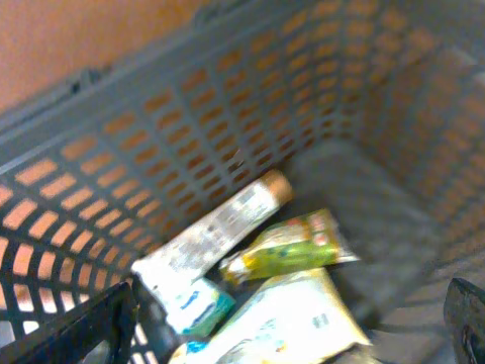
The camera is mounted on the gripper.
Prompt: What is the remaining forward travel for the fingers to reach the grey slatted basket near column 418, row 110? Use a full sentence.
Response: In the gripper's forward direction, the gap from the tips to the grey slatted basket near column 418, row 110 measures 10 inches.

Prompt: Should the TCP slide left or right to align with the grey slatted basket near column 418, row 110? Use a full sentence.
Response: With the gripper as reference, the grey slatted basket near column 418, row 110 sits to the right.

